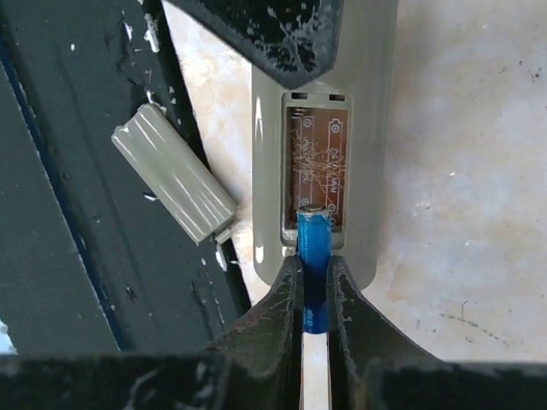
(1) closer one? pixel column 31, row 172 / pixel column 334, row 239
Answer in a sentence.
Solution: When pixel column 31, row 172 and pixel column 334, row 239 are compared by distance to the camera, the closer is pixel column 334, row 239.
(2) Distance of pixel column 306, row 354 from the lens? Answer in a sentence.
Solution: In camera coordinates, pixel column 306, row 354 has a depth of 85 millimetres.
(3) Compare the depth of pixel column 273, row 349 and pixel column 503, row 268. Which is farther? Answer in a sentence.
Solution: Of pixel column 273, row 349 and pixel column 503, row 268, the more remote from the camera is pixel column 503, row 268.
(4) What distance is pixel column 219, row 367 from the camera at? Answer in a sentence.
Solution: From the lens, pixel column 219, row 367 is about 34 millimetres away.
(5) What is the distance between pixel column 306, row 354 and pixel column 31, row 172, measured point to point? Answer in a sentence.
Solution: The distance of pixel column 306, row 354 from pixel column 31, row 172 is about 162 millimetres.
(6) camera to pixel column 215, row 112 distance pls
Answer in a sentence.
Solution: The camera sees pixel column 215, row 112 at a depth of 182 millimetres.
